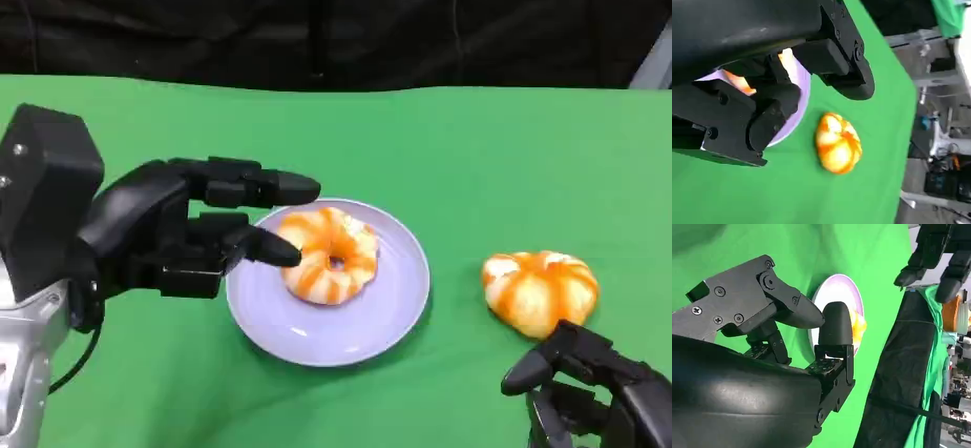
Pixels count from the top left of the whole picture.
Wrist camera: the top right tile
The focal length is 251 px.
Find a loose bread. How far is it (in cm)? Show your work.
Position in the image: (837, 142)
Edges: (829, 112), (845, 173)
Size in the image = √((845 - 829)² + (173 - 112)²) = 63 px
Actual size ≈ 10.6 cm
Depth = focal length · actual size / size in the image = 251 · 10.6 / 63 = 42.2 cm
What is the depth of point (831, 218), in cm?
44.2
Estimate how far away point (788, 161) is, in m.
0.38
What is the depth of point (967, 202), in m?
2.53
